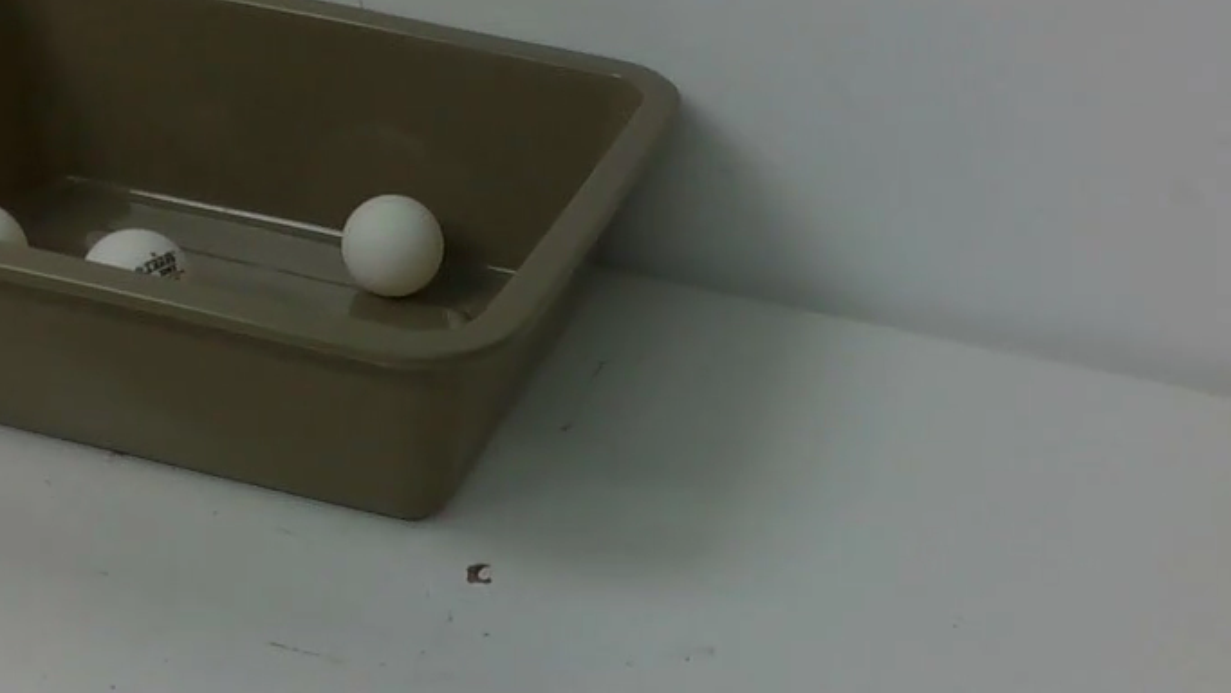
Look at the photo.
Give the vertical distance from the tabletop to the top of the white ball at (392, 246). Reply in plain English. It reaches 1.5 in.
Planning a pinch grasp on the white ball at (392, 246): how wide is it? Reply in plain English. 1.6 in, roughly.
